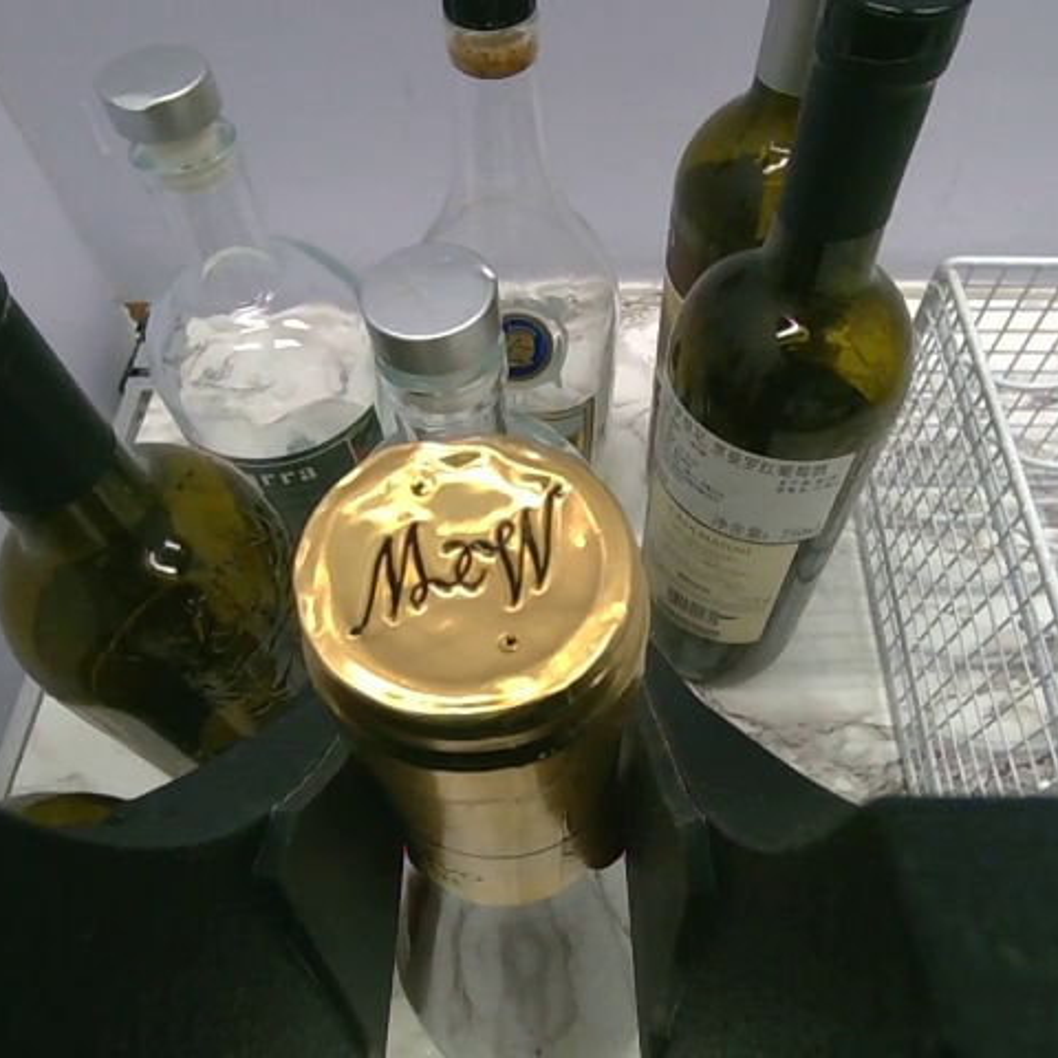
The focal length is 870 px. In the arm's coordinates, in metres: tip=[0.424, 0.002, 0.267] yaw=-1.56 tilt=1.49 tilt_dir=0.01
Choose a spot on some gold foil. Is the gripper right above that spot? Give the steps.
Gold foil: at (474, 605)
Going straight down, the gripper lands at: (554, 936)
Error right in the picture: about 0.000 m
Error up in the picture: about -0.027 m (measured in the arm's xy plane; from this camera angle, the point appears above the landing spot)
Picture right, in the arm's axes = (cos(yaw), sin(yaw)) = (cos(-1.56), sin(-1.56)) = (0.011, -1.000)
Picture up, in the arm's axes = (-sin(yaw), cos(yaw)) = (1.000, 0.011)
Move = error right * picture right + error up * picture up = 0.000 * (0.011, -1.000) + (-0.027) * (1.000, 0.011) = (-0.027, 0.000) m
Goal = tip + move = (0.424, 0.002) + (-0.027, 0.000) = (0.397, 0.002) m
Length of the move = sqrt((-0.027)^2 + 0.000^2) = 0.027 m
Lined up (within 0.02 m)? 0.027 >= 0.02, so no
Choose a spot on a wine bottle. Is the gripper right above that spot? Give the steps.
Wine bottle: at (254, 340)
Going straight down, the gripper lands at: (554, 936)
Error right in the picture: about -0.109 m
Error up in the picture: about 0.177 m
Picture right, in the arm's axes = (cos(yaw), sin(yaw)) = (cos(-1.56), sin(-1.56)) = (0.011, -1.000)
Picture up, in the arm's axes = (-sin(yaw), cos(yaw)) = (1.000, 0.011)
Move = error right * picture right + error up * picture up = -0.109 * (0.011, -1.000) + 0.177 * (1.000, 0.011) = (0.176, 0.111) m
Goal = tip + move = (0.424, 0.002) + (0.176, 0.111) = (0.600, 0.113) m
Length of the move = sqrt(0.176^2 + 0.111^2) = 0.208 m
Lined up (within 0.02 m)? 0.208 >= 0.02, so no
